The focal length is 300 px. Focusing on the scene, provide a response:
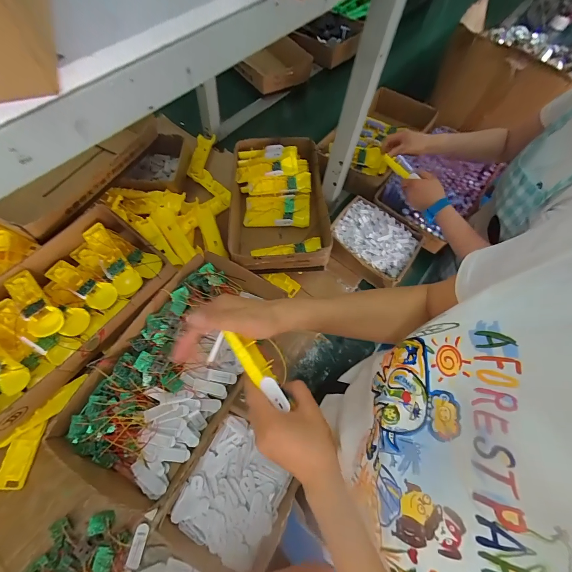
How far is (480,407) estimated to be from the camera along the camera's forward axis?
0.210 meters

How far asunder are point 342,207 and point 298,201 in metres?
0.117

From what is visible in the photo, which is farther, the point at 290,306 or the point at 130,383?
the point at 130,383

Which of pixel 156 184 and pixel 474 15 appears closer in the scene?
pixel 156 184

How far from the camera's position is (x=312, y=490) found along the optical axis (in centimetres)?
32.1

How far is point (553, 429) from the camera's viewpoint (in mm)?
169

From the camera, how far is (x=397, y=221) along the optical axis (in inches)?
29.46

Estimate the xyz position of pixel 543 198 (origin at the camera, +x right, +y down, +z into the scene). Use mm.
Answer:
(424, -146, 506)

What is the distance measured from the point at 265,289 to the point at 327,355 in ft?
0.666

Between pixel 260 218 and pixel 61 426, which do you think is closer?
pixel 61 426

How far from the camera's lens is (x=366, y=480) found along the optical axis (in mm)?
255

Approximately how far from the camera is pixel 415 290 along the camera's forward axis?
402mm

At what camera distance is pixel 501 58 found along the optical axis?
75.7cm

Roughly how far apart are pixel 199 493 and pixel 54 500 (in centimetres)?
23.5

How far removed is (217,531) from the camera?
48.2 centimetres

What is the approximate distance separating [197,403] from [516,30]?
3.864 feet

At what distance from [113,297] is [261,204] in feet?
1.301

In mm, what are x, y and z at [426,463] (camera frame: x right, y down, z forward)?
(99, 126, 219)

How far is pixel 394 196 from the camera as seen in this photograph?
784 mm

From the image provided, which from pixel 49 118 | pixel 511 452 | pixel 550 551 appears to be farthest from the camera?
pixel 49 118

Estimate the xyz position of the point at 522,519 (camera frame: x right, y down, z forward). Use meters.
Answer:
(0.125, 0.123, 0.166)

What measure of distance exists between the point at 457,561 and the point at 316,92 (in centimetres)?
113.9

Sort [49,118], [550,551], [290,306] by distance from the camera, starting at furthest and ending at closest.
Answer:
1. [290,306]
2. [49,118]
3. [550,551]
